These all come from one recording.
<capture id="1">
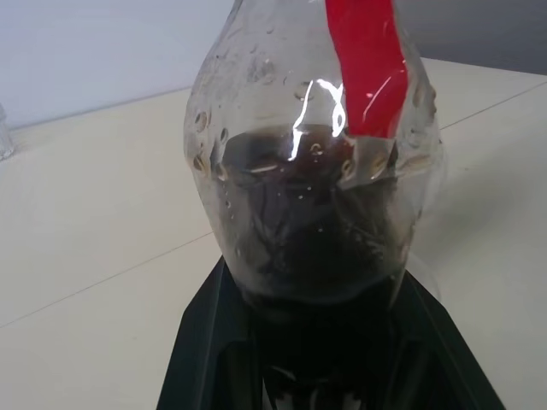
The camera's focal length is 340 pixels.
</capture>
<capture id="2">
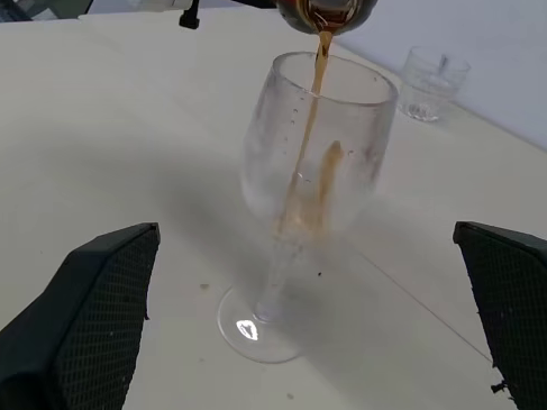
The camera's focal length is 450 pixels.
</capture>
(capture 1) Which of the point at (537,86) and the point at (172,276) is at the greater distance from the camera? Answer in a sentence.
The point at (537,86) is further away.
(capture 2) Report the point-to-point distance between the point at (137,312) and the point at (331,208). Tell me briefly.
Best guess: 13.3 centimetres.
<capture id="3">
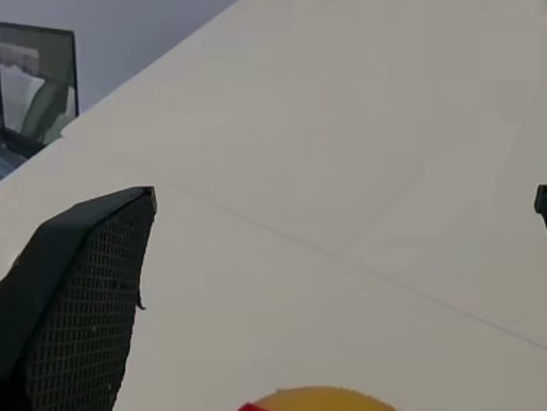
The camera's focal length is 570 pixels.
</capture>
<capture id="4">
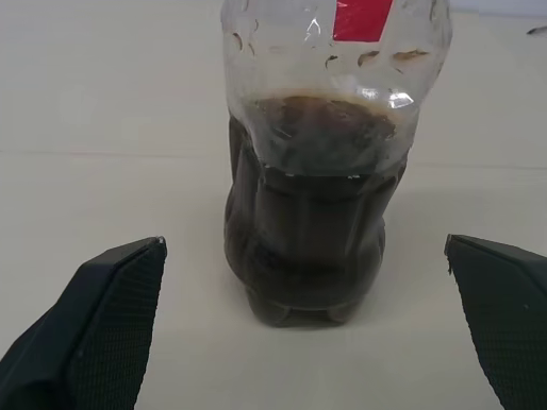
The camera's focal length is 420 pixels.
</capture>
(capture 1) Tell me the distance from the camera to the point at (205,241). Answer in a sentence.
The depth is 23.1 centimetres.
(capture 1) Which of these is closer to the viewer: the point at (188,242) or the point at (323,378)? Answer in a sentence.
The nearer one is the point at (323,378).
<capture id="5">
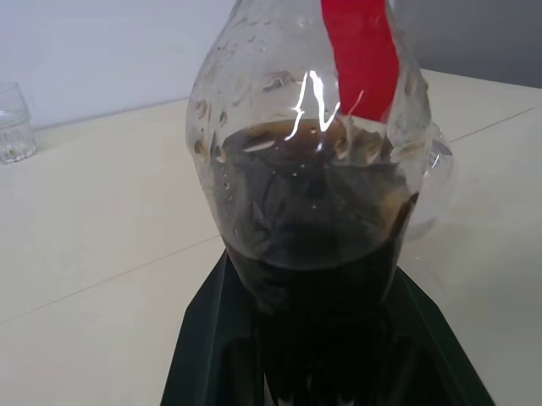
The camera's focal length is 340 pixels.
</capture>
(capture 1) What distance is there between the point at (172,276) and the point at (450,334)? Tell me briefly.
Close to 17.3 centimetres.
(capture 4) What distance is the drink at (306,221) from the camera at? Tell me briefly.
Approximately 12.6 centimetres.
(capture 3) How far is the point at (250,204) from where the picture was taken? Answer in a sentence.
It's about 40.2 centimetres away.
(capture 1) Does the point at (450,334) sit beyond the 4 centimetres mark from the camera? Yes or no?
yes
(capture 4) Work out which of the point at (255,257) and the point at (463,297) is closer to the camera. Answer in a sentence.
Pretty sure it's the point at (463,297).
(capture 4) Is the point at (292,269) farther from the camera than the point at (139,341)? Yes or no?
yes
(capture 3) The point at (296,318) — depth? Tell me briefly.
Maybe 31.3 centimetres.
